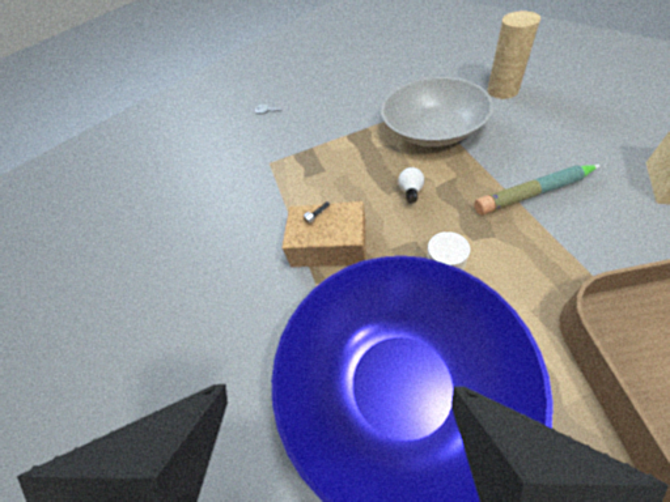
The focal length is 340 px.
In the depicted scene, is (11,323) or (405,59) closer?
(11,323)

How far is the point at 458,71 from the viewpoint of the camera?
48.6 cm

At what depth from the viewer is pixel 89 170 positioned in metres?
0.48

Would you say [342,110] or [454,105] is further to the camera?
[342,110]

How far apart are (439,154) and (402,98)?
0.10m

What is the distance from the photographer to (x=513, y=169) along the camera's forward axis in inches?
14.26

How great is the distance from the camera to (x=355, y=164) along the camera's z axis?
0.41 metres

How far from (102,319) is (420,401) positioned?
0.30 meters

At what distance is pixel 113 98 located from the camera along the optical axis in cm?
228.8

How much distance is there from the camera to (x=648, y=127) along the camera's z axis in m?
0.37

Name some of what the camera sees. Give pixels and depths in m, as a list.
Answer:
- bolt (316, 213): 0.313 m
- bulb (411, 183): 0.343 m
- bowl (398, 378): 0.254 m
- cylinder (449, 249): 0.288 m
- box (326, 235): 0.305 m
- marker (533, 188): 0.324 m

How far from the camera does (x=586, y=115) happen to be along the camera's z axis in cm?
39.2

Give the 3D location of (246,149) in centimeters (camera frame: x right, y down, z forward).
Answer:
(-11.8, -13.6, 45.6)

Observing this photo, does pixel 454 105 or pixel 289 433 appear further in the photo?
pixel 454 105

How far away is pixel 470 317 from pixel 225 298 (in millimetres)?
216

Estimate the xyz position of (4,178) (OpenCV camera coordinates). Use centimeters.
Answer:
(-49.3, -10.8, 50.7)

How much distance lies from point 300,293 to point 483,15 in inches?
22.84

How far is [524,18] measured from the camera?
376 mm
